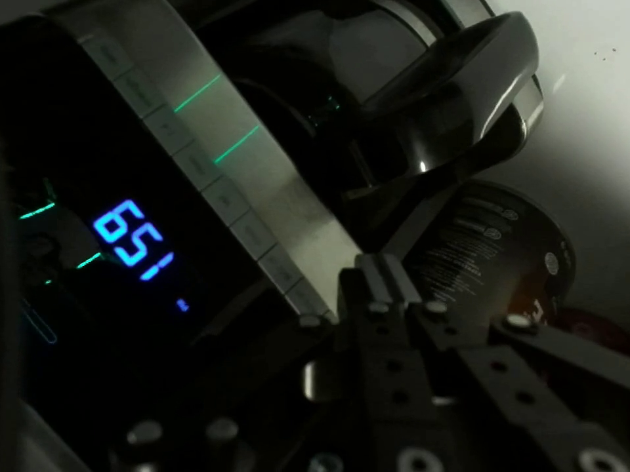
<question>please estimate depth for the dark can at 479,262
Use m. Reply in plain English.</question>
<answer>I'd estimate 0.347 meters.</answer>
<question>Of the steel strip at 282,183 and the dark display panel at 132,164, is the latter farther from the camera? (yes/no)</question>
<answer>No</answer>
<question>Depth of the spot at 279,251 from the viewer? Use m. Reply in plain English.</question>
<answer>Its depth is about 0.192 meters.</answer>
<question>Determine whether the spot at 205,23 is located at a distance greater than 0.42 meters from the camera. (yes/no)</question>
<answer>No</answer>
<question>For this image, determine the depth of the spot at 281,294. Use m. Reply in plain English.</question>
<answer>0.185 meters.</answer>
